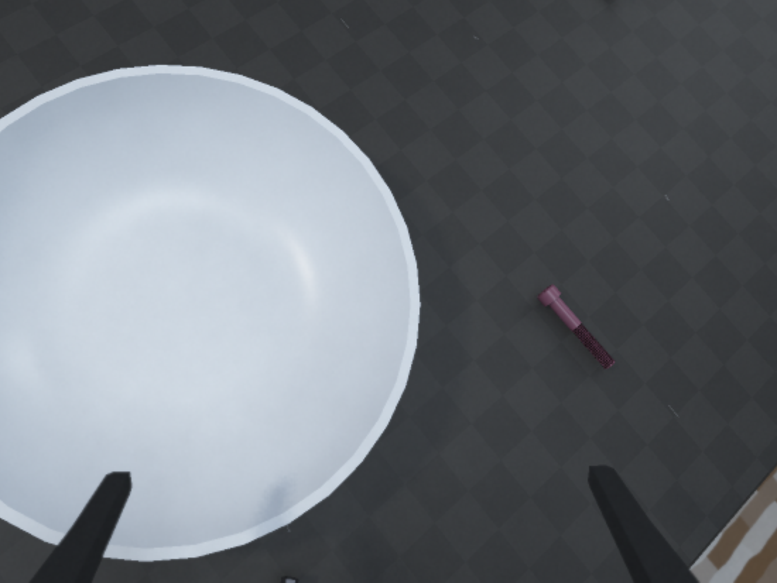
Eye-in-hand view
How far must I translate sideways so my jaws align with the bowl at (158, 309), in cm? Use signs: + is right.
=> -6.5
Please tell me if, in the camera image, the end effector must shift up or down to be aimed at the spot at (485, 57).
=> up
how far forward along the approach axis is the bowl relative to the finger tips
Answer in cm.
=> 8.5
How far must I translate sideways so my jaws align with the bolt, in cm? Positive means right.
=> 7.8
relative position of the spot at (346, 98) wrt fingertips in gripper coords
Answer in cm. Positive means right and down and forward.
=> [-0.4, -5.9, 15.0]
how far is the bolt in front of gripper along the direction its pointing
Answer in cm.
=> 10.4
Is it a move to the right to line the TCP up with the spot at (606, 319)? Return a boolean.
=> true
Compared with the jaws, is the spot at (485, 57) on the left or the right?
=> right
